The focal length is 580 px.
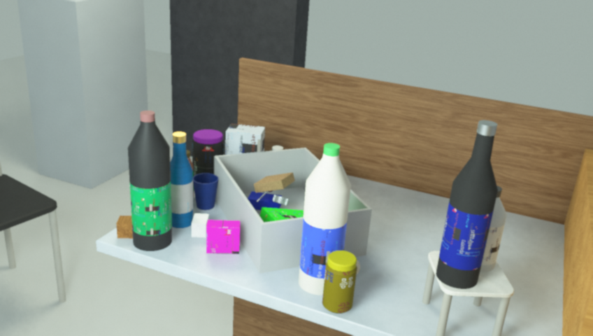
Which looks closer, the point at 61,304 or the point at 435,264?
the point at 435,264

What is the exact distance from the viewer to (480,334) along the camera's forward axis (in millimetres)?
1110

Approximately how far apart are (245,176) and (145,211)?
14.62 inches

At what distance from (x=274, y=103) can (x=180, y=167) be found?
0.534m

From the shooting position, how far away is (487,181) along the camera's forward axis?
0.970 m

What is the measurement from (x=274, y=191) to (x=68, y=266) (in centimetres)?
150.0

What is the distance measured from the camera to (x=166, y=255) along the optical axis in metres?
1.293

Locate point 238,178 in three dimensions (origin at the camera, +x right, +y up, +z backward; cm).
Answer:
(-15.7, -2.9, -156.7)

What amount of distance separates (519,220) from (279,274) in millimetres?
710

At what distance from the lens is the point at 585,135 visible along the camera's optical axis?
147.2 centimetres

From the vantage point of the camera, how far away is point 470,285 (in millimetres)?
1044

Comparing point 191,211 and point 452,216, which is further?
point 191,211

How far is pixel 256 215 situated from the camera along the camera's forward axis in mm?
1235

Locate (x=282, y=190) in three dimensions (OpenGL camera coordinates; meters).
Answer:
(-0.038, -0.064, -1.626)

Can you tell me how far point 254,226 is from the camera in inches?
49.16

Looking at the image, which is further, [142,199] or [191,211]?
[191,211]

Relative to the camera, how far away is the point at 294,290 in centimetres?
120.3

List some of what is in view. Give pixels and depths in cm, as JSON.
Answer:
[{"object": "jar", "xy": [339, 281], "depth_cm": 110.4}, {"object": "cup", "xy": [205, 190], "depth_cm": 146.7}, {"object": "bottle", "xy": [181, 183], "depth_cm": 135.9}, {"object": "block", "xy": [199, 225], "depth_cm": 136.0}]
